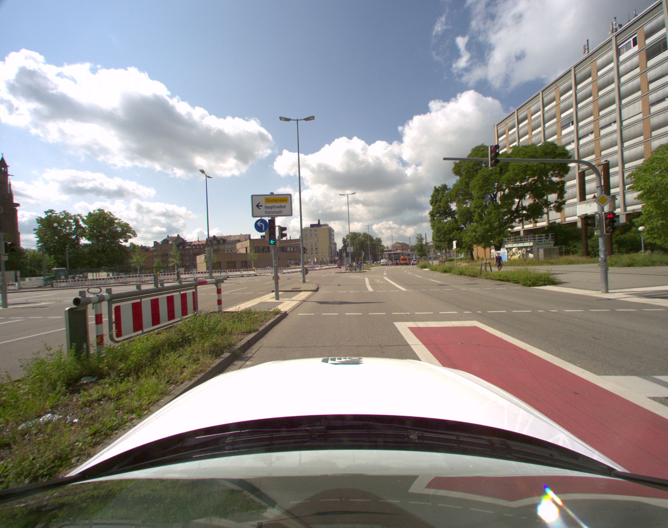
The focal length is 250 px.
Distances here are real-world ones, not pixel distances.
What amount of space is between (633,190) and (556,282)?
17.0 feet

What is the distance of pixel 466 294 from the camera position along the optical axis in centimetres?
1108

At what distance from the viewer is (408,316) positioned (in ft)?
22.8

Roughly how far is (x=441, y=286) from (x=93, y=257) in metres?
93.7

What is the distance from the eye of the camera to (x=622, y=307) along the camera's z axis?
745cm

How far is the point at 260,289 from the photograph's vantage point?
1597 cm

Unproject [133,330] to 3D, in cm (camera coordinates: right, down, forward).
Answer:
(-356, 117, 434)

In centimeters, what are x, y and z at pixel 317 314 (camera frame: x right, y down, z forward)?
(-63, 155, 758)

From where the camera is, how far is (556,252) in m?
28.7

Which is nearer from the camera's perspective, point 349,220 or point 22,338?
point 22,338

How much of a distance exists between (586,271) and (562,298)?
469 inches

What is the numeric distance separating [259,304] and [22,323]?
22.4 ft

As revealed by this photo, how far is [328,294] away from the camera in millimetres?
12487

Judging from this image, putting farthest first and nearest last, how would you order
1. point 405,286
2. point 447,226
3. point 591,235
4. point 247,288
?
point 447,226 → point 591,235 → point 247,288 → point 405,286

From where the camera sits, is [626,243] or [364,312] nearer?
[364,312]

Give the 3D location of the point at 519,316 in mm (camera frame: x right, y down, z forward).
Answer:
(4806, 1402, 6627)

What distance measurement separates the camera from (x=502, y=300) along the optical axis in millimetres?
9293

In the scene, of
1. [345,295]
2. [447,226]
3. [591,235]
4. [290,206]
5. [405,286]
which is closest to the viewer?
[290,206]

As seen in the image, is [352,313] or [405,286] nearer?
[352,313]

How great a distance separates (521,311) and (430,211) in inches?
1875

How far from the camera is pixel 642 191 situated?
11.1 meters

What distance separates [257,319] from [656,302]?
12.0 meters

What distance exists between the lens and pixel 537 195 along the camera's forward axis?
121 feet
